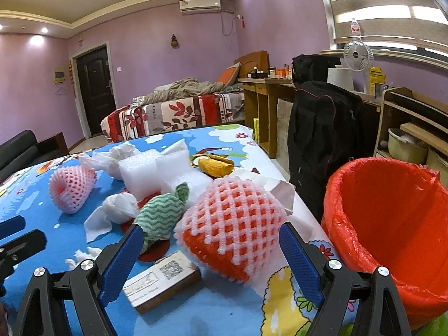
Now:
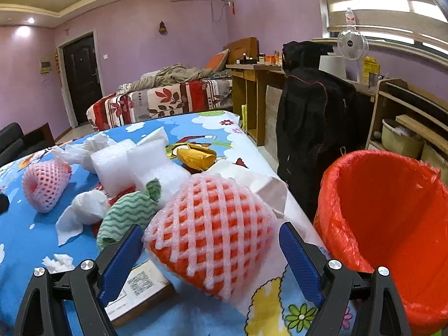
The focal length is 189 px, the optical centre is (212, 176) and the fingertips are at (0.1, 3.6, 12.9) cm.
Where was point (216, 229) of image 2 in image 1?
[239, 217]
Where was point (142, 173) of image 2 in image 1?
[170, 179]
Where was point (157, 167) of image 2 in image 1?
[182, 174]
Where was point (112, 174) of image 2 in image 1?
[140, 179]
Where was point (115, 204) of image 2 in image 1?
[147, 204]
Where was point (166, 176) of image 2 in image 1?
[191, 182]
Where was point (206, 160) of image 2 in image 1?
[225, 169]
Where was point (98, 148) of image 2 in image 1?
[125, 156]
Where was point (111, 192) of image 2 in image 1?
[138, 195]
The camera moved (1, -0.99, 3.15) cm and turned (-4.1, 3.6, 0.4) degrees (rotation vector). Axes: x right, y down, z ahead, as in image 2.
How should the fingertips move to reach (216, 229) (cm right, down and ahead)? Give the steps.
In image 1: (239, 217)
Lens distortion: small
Corrected for the turn = (239, 217) rotated by (4.1, -3.6, -0.4) degrees = (227, 203)
Shift in y = 203 - 229 = -26 px
Pixels from centre = 203 - 176 = 27 px
Depth = (focal length × move down - pixels from centre × move ahead) / shift = (189 × (-0.99) - 27 × 3.15) / (-26) = (-187.11 - 85.05) / (-26) = -272.16 / (-26) = 10.5 cm
Right of the camera = (x - centre x) × depth / focal length = (216 - 212) × 10.5 / 189 = 0.2 cm
Down from the camera = (y - centre y) × depth / focal length = (229 - 176) × 10.5 / 189 = 2.9 cm
From the fingertips = (right, down, depth) - fingertips = (0.2, 2.9, 10.5) - (0.1, 3.6, 12.9) = (0.1, -0.7, -2.4) cm
Between the fingers? maybe
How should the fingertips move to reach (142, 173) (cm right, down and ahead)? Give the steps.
In image 1: (170, 179)
Lens distortion: too large to triangulate
Estimated depth ≈ 20.9 cm
Right of the camera ≈ -8.1 cm
Down from the camera ≈ -0.4 cm
From the fingertips = (right, down, depth) - fingertips = (-8.1, -0.4, 20.9) - (0.1, 3.6, 12.9) = (-8.2, -4.0, 8.0) cm
Between the fingers? no
